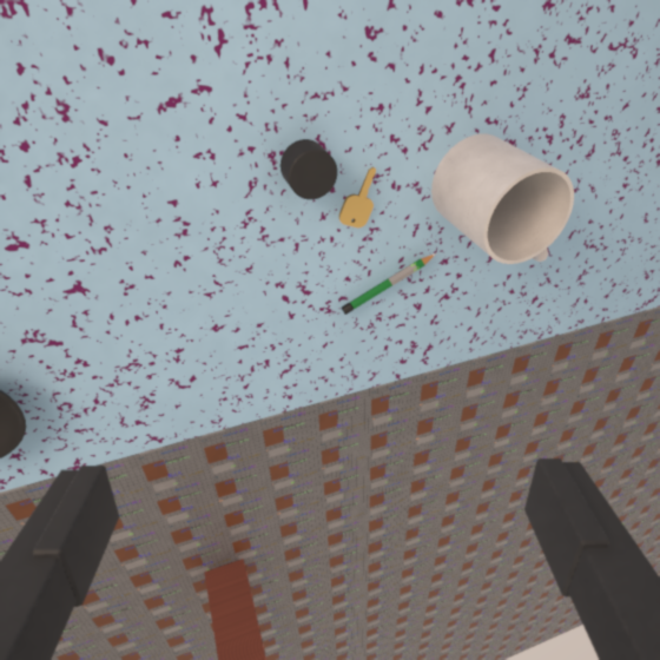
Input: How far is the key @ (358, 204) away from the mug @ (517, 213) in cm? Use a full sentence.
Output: The vector from the key @ (358, 204) to the mug @ (517, 213) has a length of 13.9 centimetres.
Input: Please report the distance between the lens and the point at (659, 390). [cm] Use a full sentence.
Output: Relative to the camera, the point at (659, 390) sits at a depth of 229.8 centimetres.
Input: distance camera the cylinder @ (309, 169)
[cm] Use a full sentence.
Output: Along the camera's viewing axis, the cylinder @ (309, 169) is 36.1 centimetres out.
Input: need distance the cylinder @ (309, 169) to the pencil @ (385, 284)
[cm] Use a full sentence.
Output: Measured in 3D, the distance from the cylinder @ (309, 169) to the pencil @ (385, 284) is 14.7 centimetres.
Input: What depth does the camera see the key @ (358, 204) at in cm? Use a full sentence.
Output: In camera coordinates, the key @ (358, 204) has a depth of 41.7 centimetres.
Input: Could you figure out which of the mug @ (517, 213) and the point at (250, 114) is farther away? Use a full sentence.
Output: Out of the mug @ (517, 213) and the point at (250, 114), the one further from the camera is the mug @ (517, 213).
